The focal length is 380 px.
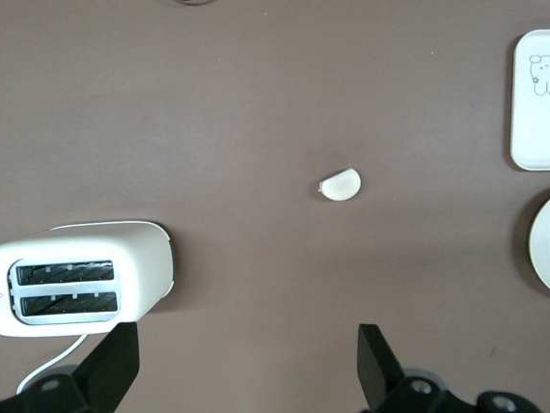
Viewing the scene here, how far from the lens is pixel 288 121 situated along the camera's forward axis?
62.0 cm

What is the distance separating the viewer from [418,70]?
61.2 centimetres

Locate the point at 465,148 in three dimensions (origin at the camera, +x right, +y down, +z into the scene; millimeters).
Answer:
(317, -97, 622)

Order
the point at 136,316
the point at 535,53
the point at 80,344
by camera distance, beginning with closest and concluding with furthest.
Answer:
the point at 136,316 → the point at 535,53 → the point at 80,344

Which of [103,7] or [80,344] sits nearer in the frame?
[103,7]

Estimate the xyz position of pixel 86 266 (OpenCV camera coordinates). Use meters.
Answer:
(-0.263, 0.084, 0.516)

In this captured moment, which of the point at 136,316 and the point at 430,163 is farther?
the point at 430,163

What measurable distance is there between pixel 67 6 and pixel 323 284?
631 mm

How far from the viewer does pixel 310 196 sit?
2.068ft

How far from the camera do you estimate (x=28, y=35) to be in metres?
0.610

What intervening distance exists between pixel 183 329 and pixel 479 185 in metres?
0.561

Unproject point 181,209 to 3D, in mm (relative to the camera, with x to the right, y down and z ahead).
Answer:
(-158, 6, 633)

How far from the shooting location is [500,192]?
62.8 cm

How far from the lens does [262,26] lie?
1.992 ft

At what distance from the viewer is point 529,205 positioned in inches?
24.77

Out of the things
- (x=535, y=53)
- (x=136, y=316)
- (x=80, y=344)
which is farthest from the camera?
(x=80, y=344)

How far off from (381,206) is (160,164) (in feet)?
1.241

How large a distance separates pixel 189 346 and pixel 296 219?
292 mm

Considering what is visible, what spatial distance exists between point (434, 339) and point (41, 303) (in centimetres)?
62.3

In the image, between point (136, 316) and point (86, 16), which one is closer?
point (136, 316)

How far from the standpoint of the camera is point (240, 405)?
661 mm

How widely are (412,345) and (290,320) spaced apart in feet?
0.709

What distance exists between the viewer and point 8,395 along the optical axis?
0.659 m
